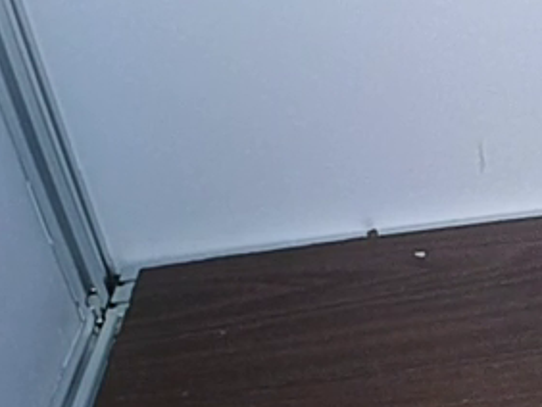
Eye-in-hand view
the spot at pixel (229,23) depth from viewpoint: 43 cm
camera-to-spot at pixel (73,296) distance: 46 cm
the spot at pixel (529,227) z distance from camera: 44 cm
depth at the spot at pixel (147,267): 48 cm
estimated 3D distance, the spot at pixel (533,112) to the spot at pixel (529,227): 9 cm
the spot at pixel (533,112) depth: 45 cm
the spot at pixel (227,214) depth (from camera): 49 cm
